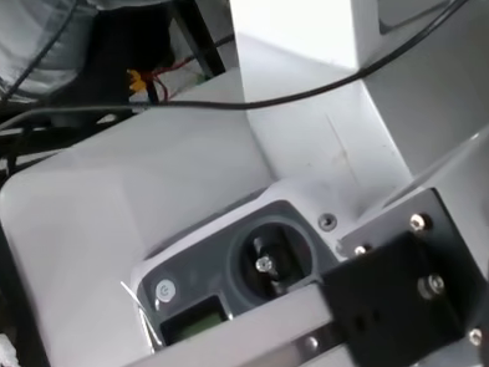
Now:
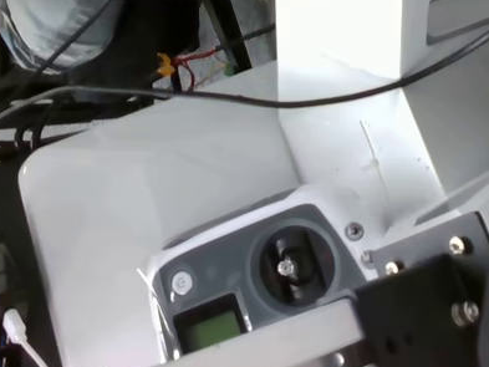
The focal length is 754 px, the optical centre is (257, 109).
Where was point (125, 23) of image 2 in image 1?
[95, 44]
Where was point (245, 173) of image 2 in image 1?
[220, 178]
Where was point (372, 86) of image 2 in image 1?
[333, 79]
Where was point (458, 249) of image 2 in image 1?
[419, 225]
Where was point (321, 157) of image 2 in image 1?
[292, 154]
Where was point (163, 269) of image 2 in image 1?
[146, 279]
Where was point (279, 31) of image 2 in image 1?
[237, 34]
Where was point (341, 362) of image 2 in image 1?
[315, 345]
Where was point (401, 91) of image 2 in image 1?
[361, 82]
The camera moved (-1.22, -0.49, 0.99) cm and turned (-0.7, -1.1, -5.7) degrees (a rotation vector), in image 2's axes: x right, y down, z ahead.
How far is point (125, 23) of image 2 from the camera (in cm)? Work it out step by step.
Same point in image 1: (95, 44)
Lens distortion: small
Without the rotation = (95, 44) rotated by (0.7, 1.1, 5.7) degrees = (118, 20)
Shift in x = 118 - 125 = -7 px, too small to triangulate
Estimated depth ≈ 124.3 cm
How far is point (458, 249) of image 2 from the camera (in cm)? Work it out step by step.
Same point in image 1: (419, 225)
Lens distortion: small
Without the rotation = (419, 225) rotated by (0.7, 1.1, 5.7) degrees = (422, 232)
Shift in x = 422 - 458 = -36 px
Pixels from centre = 422 - 257 = 165 px
Depth = (focal length × move right - pixels from centre × move ahead) / shift = (754 × (-1.22) - 165 × 0.99) / (-36) = (-919.88 - 163.35) / (-36) = -1083.23 / (-36) = 30.1 cm
